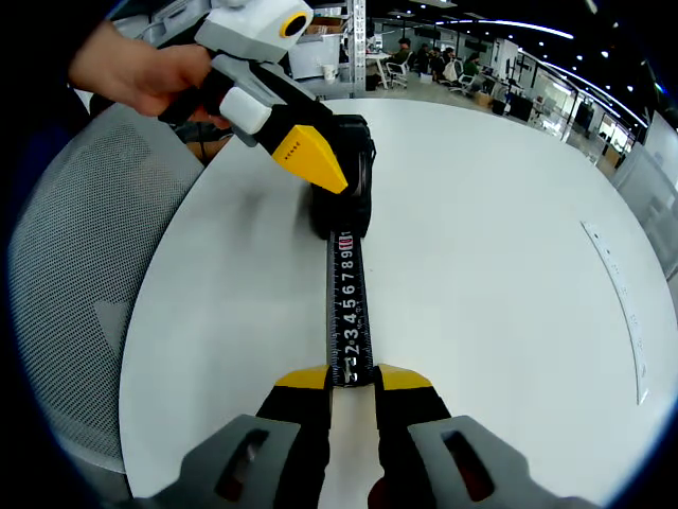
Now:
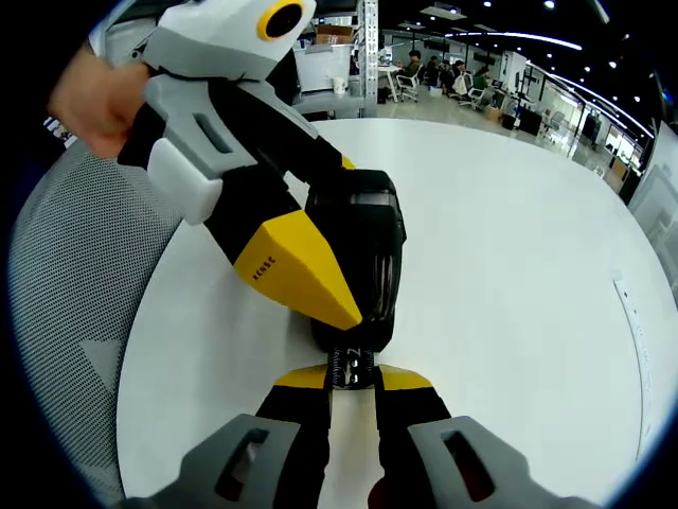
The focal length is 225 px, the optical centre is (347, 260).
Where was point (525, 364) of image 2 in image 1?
[490, 259]
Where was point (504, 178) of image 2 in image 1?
[473, 141]
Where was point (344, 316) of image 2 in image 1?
[337, 178]
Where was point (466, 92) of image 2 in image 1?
[456, 79]
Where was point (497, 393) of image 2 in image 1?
[466, 276]
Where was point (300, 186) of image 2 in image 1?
hidden
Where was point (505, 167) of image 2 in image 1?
[476, 133]
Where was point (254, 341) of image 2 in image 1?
[268, 241]
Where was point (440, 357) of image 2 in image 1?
[412, 245]
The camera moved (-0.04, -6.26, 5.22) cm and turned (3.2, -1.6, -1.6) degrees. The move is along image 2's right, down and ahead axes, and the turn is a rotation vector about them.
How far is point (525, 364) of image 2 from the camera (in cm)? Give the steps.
Match in image 1: (490, 259)
Lens distortion: too large to triangulate
Estimated depth ≈ 11.0 cm
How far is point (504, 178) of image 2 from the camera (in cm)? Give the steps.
Match in image 1: (473, 141)
Lens distortion: too large to triangulate
Estimated depth ≈ 25.9 cm
